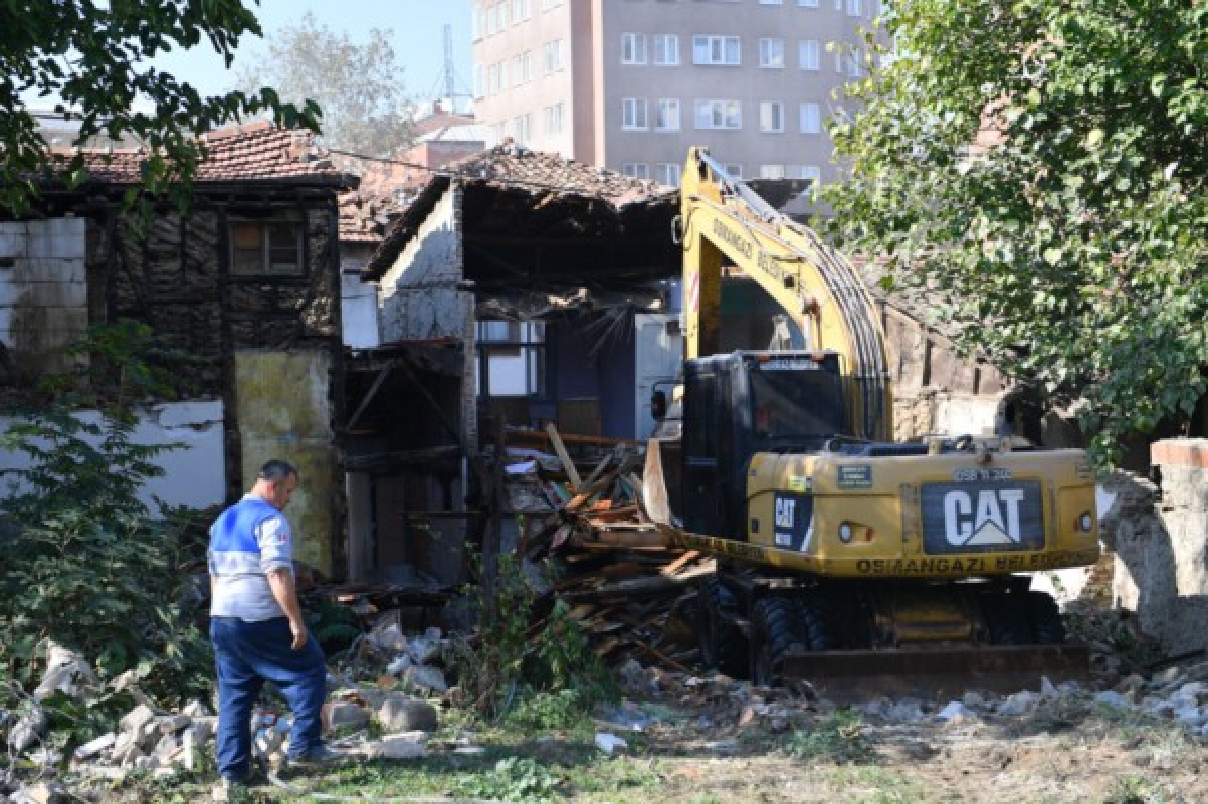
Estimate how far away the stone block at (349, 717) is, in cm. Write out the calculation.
Opposite edges: (322, 719), (370, 714)
Real size ≈ 30.8 cm
Size in the image = √((370 - 322)² + (719 - 714)²) = 48 px
Focal length ≈ 1620 px
Depth = focal length · real size / size in the image = 1620 · 30.8 / 48 = 1039.5 cm
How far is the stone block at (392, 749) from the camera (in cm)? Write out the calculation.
Opposite edges: (364, 749), (427, 747)
Real size ≈ 37.7 cm
Size in the image = √((427 - 364)² + (749 - 747)²) = 63 px
Depth = focal length · real size / size in the image = 1620 · 37.7 / 63 = 969.4 cm
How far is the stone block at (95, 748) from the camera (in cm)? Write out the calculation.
Opposite edges: (73, 756), (116, 736)
Real size ≈ 28.7 cm
Size in the image = √((116 - 73)² + (756 - 736)²) = 47 px
Depth = focal length · real size / size in the image = 1620 · 28.7 / 47 = 989.2 cm
